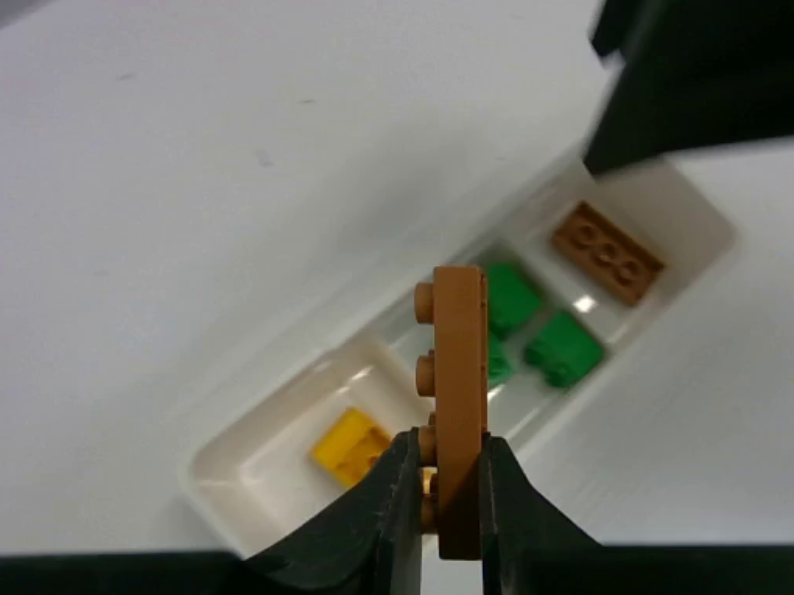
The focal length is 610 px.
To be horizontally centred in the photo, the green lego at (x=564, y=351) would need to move left.
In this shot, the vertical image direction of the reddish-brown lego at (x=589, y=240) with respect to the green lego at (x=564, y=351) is up.
